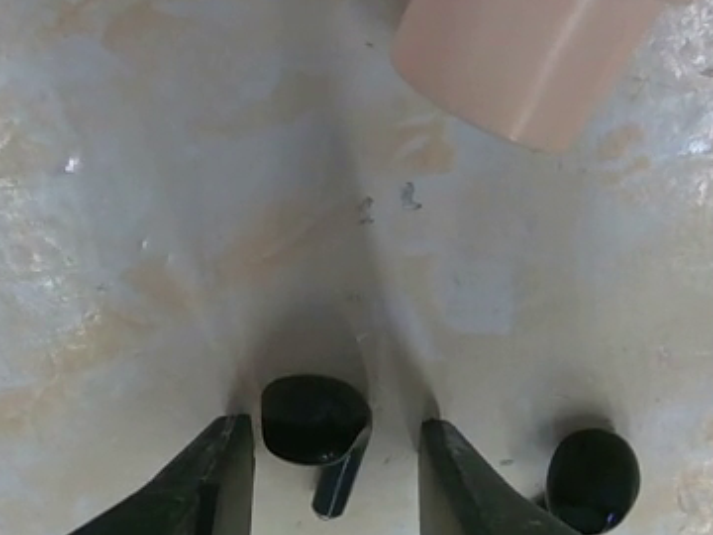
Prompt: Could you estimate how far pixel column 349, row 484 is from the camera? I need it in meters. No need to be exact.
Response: 0.15 meters

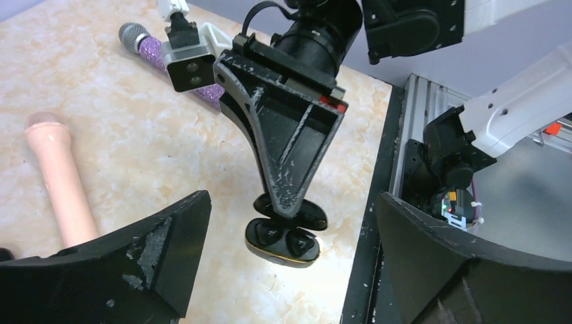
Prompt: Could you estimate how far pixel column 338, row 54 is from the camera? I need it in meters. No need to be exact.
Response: 0.25 meters

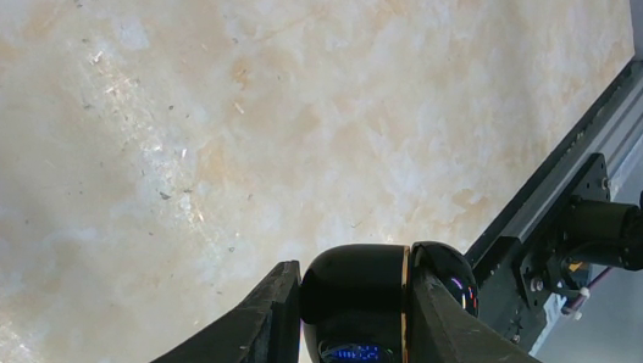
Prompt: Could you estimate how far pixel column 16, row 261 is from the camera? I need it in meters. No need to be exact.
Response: 0.21 meters

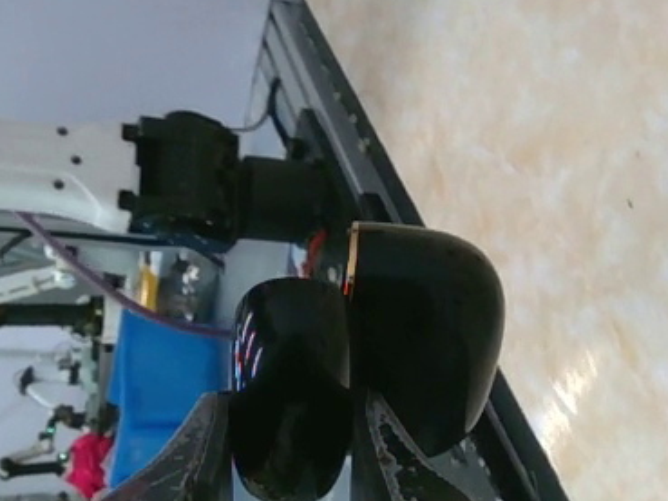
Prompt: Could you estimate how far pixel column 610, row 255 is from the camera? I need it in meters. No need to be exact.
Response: 0.29 meters

